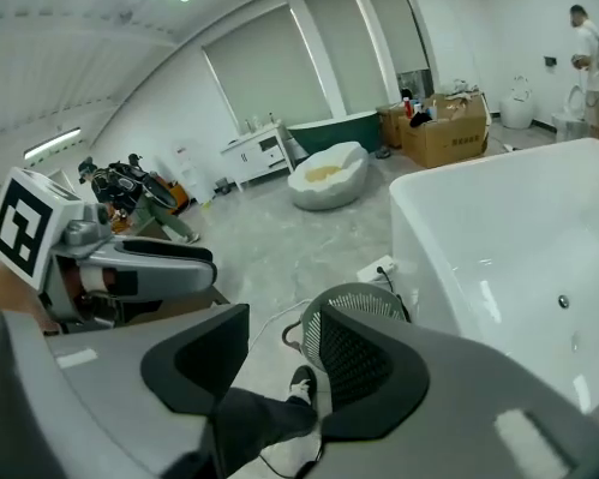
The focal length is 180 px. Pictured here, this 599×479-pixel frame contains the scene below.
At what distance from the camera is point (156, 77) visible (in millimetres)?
1836

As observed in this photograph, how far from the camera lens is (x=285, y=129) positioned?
8.330 ft

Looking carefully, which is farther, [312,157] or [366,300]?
[312,157]

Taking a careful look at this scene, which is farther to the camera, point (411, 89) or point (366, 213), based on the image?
point (411, 89)

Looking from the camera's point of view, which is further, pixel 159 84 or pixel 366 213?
pixel 159 84

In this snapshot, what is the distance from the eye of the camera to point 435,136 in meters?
1.289

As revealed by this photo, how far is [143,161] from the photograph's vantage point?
2793mm

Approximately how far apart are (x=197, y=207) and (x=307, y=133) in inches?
95.93

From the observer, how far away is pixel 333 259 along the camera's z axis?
3.785 ft

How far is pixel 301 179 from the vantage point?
5.762ft

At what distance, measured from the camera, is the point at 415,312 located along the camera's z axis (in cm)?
47.8

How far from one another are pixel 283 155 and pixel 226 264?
172.2 cm

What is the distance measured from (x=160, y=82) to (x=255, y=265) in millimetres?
3567

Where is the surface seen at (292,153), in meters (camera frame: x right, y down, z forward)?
(-0.100, -1.358, 2.658)

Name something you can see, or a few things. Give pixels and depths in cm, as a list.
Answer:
- basket (365, 299): 67.4 cm

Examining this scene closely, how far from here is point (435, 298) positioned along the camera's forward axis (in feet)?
1.043

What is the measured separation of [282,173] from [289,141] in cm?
55.5

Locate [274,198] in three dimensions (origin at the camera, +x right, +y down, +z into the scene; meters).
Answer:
(-0.306, -0.497, 2.159)
